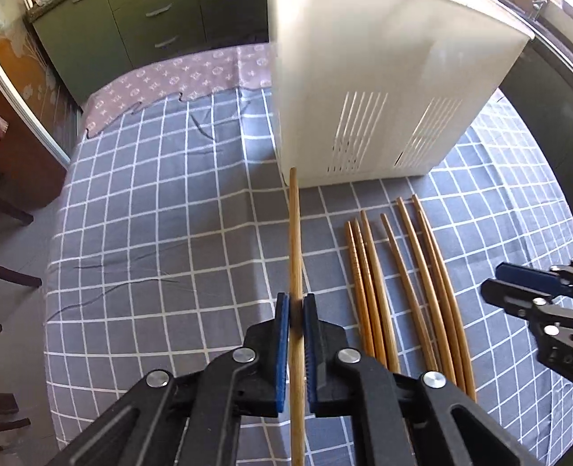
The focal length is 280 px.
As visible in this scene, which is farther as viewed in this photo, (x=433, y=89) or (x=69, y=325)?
(x=69, y=325)

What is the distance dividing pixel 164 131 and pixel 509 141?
39.8cm

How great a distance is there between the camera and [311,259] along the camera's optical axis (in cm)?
18.8

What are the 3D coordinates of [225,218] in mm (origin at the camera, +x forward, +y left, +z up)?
(199, 45, 10)

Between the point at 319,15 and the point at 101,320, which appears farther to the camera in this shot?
the point at 101,320

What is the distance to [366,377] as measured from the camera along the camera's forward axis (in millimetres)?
69

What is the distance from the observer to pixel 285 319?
0.332 ft

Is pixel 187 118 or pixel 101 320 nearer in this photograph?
pixel 101 320

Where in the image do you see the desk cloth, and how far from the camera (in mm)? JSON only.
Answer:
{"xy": [163, 232], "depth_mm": 194}

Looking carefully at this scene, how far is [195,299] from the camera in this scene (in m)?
0.176

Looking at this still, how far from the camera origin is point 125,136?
23.3 cm

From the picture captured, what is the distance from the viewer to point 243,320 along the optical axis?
0.563 feet

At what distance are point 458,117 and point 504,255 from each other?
13.7cm

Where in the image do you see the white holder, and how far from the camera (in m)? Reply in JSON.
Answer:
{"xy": [368, 89], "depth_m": 0.119}

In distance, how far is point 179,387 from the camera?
2.74 inches

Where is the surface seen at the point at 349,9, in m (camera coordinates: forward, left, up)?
(0.076, -0.023, 0.084)

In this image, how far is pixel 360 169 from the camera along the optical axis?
0.192m

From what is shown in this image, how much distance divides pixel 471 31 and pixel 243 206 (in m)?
0.185

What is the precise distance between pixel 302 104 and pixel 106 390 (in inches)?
9.07
